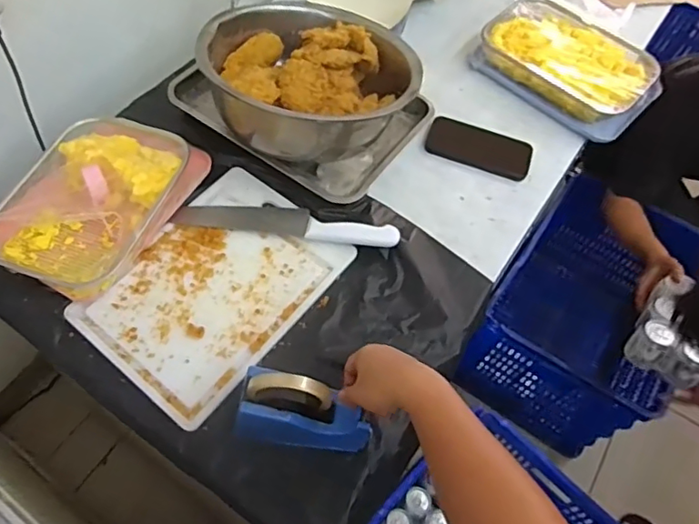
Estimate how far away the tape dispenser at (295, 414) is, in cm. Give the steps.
Opposite edges: (239, 404), (371, 431)
True size ≈ 16.0 cm
Size in the image = √((371 − 239)² + (431 − 404)²) = 135 px
Focal length ≈ 550 px
Distance from the camera = focal length × true size ÷ size in the image = 550 × 16.0 ÷ 135 = 65.2 cm
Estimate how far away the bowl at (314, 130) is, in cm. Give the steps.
Opposite edges: (201, 72), (423, 72)
True size ≈ 35.5 cm
Size in the image = 423 − 201 = 222 px
Distance from the camera = focal length × true size ÷ size in the image = 550 × 35.5 ÷ 222 = 88.0 cm
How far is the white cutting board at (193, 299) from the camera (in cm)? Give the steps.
Opposite edges: (288, 200), (125, 376)
True size ≈ 33.9 cm
Size in the image = √((288 − 125)² + (376 − 200)²) = 240 px
Distance from the camera = focal length × true size ÷ size in the image = 550 × 33.9 ÷ 240 = 77.7 cm
